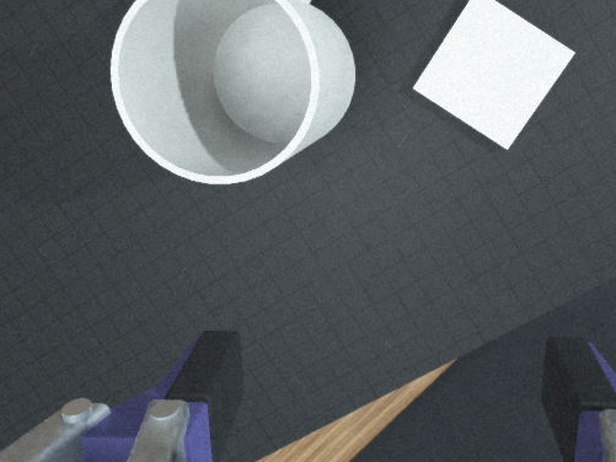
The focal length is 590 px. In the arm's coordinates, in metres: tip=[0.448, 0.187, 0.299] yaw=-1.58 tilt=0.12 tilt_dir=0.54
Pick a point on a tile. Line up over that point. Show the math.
Tile: pixel (493, 69)
Going straight down, the gripper lands at: (417, 178)
Offset right in the picture ≈ 0.039 m
Offset up in the picture ≈ 0.062 m
Picture right, in the arm's axes = (cos(yaw), sin(yaw)) = (cos(-1.58), sin(-1.58)) = (-0.009, -1.000)
Picture up, in the arm's axes = (-sin(yaw), cos(yaw)) = (1.000, -0.009)
Move = offset right × picture right + offset up × picture up = 0.039 × (-0.009, -1.000) + 0.062 × (1.000, -0.009) = (0.062, -0.040) m
Target = tip + move = (0.448, 0.187) + (0.062, -0.040) = (0.510, 0.147) m
Distance to move = √(0.062² + (-0.040)²) = 0.074 m
Lined up already (within 0.02 m)? 0.074 ≥ 0.02, so no
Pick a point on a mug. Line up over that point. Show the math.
Mug: pixel (234, 64)
Going straight down, the gripper lands at: (417, 178)
Offset right in the picture ≈ -0.105 m
Offset up in the picture ≈ 0.064 m
Picture right, in the arm's axes = (cos(yaw), sin(yaw)) = (cos(-1.58), sin(-1.58)) = (-0.009, -1.000)
Picture up, in the arm's axes = (-sin(yaw), cos(yaw)) = (1.000, -0.009)
Move = offset right × picture right + offset up × picture up = -0.105 × (-0.009, -1.000) + 0.064 × (1.000, -0.009) = (0.065, 0.104) m
Target = tip + move = (0.448, 0.187) + (0.065, 0.104) = (0.513, 0.291) m
Distance to move = √(0.065² + 0.104²) = 0.123 m
Lined up already (within 0.02 m)? 0.123 ≥ 0.02, so no
